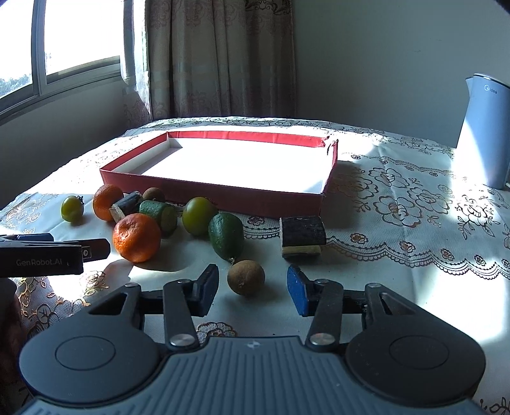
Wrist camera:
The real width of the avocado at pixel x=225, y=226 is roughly 29 mm.
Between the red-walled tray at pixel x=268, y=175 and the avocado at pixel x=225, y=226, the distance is 151 mm.
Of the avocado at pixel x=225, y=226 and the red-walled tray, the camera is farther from the red-walled tray.
